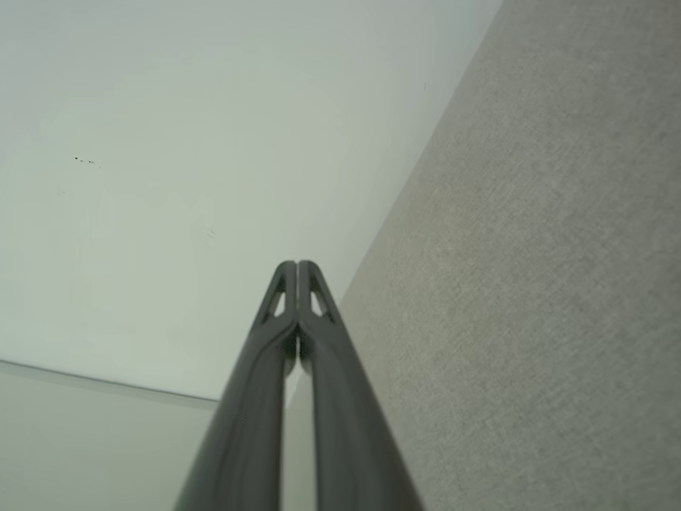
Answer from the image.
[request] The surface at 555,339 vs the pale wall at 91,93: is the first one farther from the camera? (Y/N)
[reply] N
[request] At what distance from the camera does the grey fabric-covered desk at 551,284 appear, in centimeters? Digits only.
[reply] 19.4
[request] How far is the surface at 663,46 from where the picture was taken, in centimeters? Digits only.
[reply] 16.8
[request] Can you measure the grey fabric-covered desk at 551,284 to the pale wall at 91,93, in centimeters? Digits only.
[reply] 62.8
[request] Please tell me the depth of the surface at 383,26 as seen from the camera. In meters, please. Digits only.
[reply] 0.500
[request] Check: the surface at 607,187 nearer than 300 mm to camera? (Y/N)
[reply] Y
